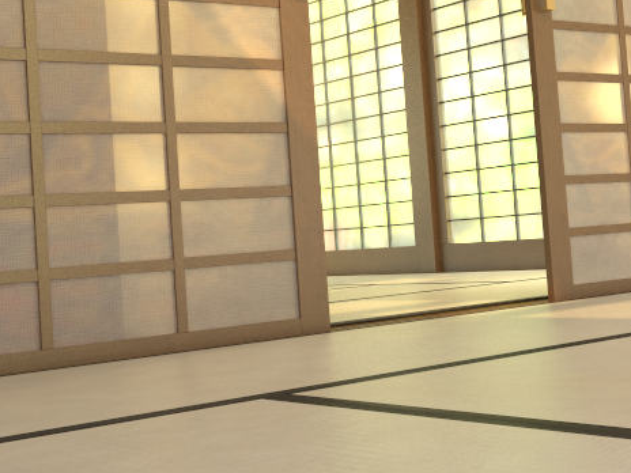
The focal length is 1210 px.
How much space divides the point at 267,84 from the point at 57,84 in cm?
63

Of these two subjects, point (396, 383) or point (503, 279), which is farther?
point (503, 279)

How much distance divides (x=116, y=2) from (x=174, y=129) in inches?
14.4

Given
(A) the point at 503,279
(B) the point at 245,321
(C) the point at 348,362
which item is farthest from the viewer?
(A) the point at 503,279

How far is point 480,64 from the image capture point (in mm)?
7270

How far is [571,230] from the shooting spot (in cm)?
410

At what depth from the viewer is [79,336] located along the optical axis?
3.05 meters

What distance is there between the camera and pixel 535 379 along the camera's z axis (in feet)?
6.71

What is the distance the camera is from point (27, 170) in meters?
2.98

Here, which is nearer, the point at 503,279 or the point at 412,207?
the point at 503,279

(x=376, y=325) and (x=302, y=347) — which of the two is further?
(x=376, y=325)

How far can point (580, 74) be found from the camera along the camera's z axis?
416cm

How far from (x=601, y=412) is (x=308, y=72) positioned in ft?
6.58

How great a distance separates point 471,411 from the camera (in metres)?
1.75

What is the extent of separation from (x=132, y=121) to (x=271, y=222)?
0.50 metres

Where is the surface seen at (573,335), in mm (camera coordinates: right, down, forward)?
(597, 228, 2782)

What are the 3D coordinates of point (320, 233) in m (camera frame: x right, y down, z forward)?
(0.01, -0.01, 3.47)

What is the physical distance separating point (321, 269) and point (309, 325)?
0.16 meters

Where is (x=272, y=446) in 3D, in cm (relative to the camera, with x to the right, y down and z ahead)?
(-5, 27, 159)

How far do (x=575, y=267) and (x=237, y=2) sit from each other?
5.08 ft

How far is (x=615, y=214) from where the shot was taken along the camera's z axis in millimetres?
4246

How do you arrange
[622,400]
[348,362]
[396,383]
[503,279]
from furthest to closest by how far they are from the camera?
[503,279] > [348,362] > [396,383] > [622,400]

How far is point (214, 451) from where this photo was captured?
159 cm
